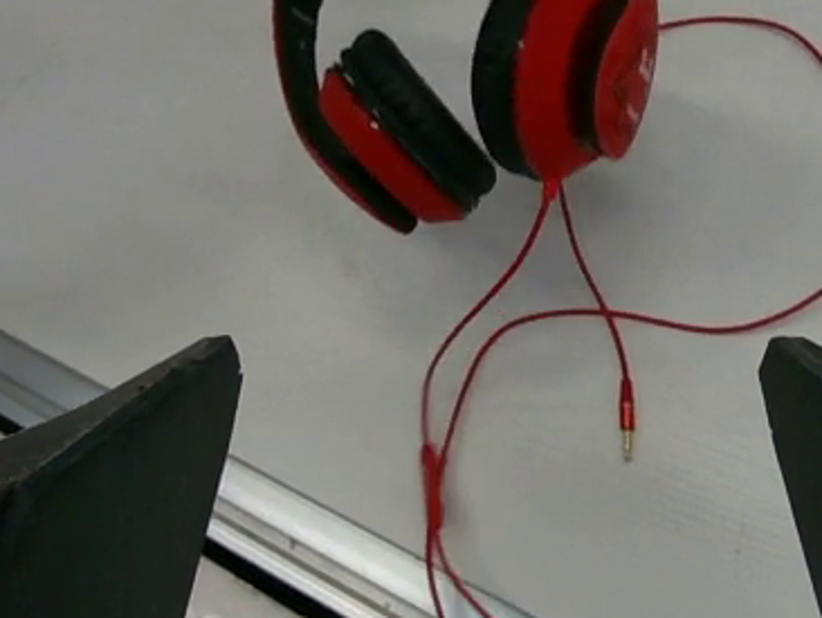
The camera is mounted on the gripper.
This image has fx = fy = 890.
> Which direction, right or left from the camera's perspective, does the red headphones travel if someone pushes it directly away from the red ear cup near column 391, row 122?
Right
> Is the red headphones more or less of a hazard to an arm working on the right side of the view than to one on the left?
More
